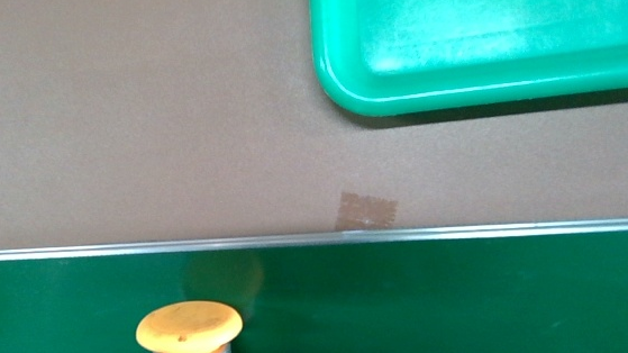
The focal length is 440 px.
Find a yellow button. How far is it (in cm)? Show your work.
Location: (192, 328)
Edges: (137, 330), (239, 330)
Span in pixels = 239 - 137 = 102 px
Actual span ≈ 3.8 cm
Distance from the camera = focal length * actual span / span in pixels = 440 * 3.8 / 102 = 16.4 cm
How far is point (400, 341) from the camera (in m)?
0.164
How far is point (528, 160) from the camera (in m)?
0.208
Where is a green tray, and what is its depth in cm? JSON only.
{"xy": [409, 41], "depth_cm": 21.0}
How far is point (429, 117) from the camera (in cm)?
21.4
